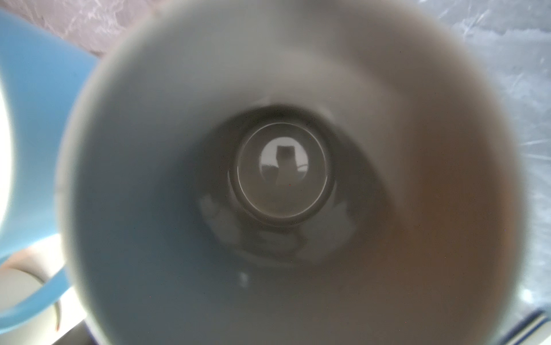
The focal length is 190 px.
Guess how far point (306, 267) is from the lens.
Depth: 0.069 metres.
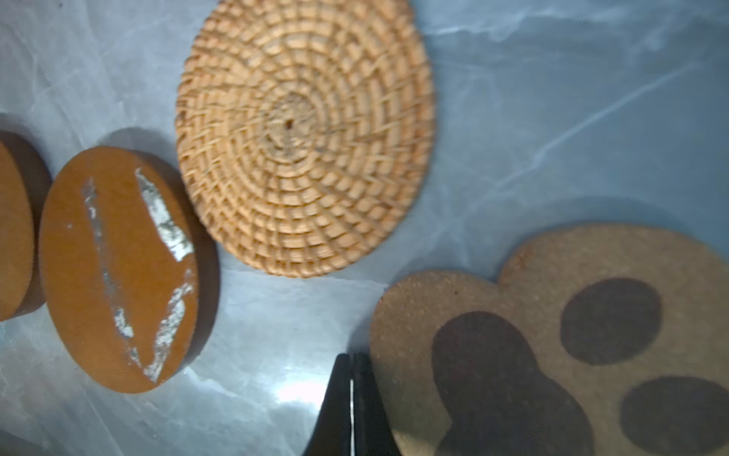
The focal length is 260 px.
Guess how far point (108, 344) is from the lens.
Depth: 0.124 metres.
